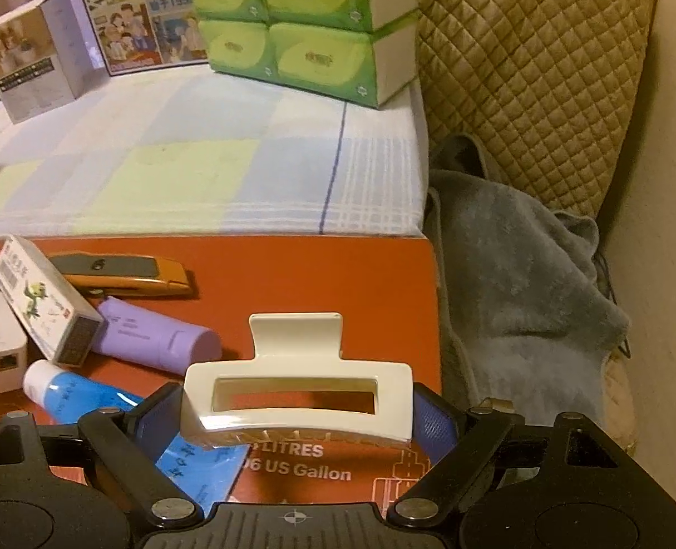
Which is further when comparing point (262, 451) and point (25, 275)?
point (25, 275)

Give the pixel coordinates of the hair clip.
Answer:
[296,394]

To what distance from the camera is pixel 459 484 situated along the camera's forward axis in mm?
65

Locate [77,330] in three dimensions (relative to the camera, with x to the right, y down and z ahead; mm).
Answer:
(-155, 33, 212)

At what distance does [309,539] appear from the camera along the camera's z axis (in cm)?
5.0

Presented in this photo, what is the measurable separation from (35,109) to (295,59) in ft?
1.499

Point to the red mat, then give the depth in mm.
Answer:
(324, 272), 272 mm

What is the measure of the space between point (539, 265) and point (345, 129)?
0.313 meters

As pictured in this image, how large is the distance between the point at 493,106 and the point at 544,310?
1.024 feet

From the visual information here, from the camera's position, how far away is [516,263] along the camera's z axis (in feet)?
1.693

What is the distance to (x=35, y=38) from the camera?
424 mm

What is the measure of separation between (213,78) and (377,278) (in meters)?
0.398

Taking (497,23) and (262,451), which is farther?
(497,23)

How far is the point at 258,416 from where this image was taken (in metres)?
0.122

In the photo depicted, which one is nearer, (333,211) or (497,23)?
(333,211)

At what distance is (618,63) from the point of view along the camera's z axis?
0.477 meters

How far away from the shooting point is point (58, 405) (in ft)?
0.612

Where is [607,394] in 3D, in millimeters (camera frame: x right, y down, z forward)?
(409, 172, 510)

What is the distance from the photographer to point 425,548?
0.048 metres

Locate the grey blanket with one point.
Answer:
(518, 294)
